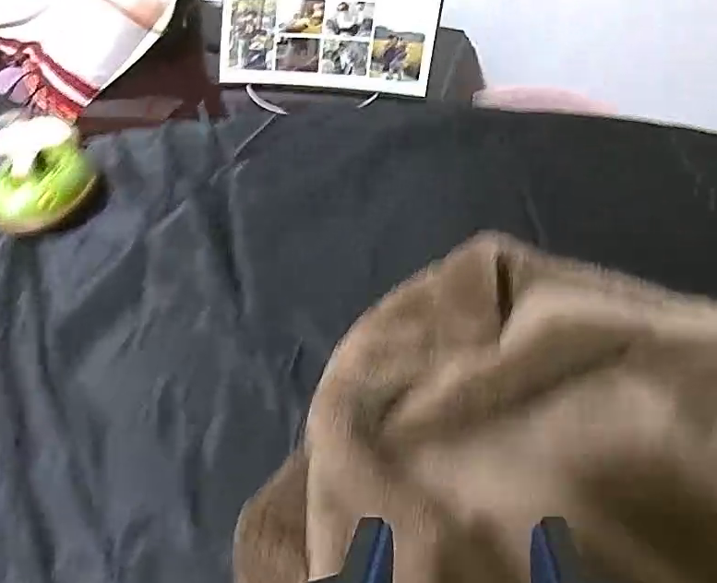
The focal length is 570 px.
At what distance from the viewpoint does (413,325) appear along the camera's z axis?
0.204 metres

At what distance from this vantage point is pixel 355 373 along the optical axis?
0.622 ft

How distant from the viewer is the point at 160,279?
268mm

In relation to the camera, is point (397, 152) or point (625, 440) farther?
point (397, 152)

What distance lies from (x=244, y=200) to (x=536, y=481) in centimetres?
20.8

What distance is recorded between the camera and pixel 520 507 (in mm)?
166

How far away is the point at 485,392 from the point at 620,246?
0.159m

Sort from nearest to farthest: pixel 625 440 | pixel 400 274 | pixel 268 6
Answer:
pixel 625 440 → pixel 400 274 → pixel 268 6

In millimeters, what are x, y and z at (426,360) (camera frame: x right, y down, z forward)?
(24, 24, 197)

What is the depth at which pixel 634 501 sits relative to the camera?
168 millimetres

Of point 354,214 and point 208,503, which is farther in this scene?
point 354,214

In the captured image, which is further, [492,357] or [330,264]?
[330,264]

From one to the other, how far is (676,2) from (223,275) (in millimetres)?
908

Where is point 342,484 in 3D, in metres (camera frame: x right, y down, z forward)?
(-0.006, 0.058, 0.163)

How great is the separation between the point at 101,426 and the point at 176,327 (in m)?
0.057

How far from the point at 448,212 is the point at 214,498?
0.610ft

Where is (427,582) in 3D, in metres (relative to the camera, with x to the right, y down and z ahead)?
(0.018, 0.083, 0.146)

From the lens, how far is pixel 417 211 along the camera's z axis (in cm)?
29.8

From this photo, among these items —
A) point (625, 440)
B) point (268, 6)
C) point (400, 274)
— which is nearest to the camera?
point (625, 440)

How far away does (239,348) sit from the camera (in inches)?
9.69

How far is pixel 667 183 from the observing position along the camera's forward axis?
0.333 meters

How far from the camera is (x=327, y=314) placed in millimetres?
258

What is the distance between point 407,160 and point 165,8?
64.9 centimetres
